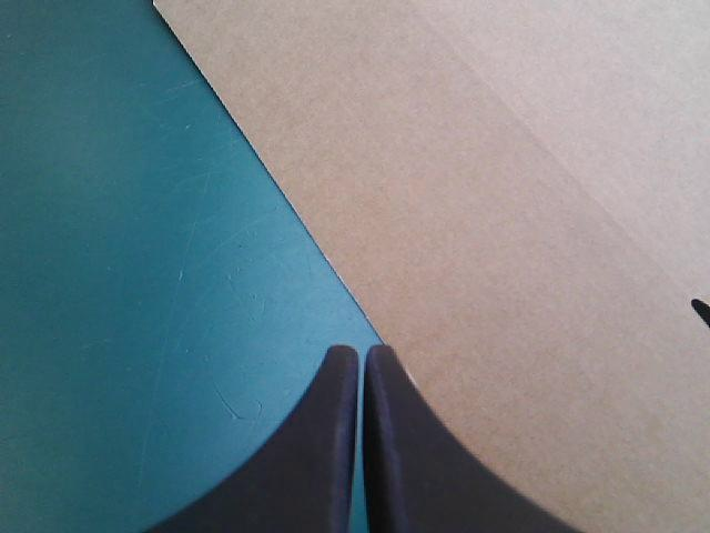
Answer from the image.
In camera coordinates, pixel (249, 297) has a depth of 229 millimetres.
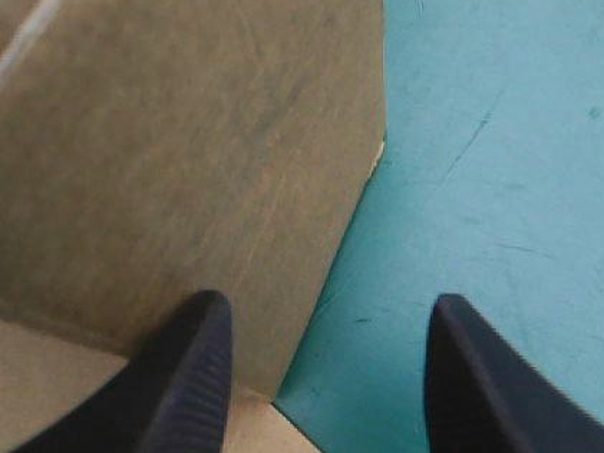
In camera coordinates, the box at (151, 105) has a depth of 82 millimetres.
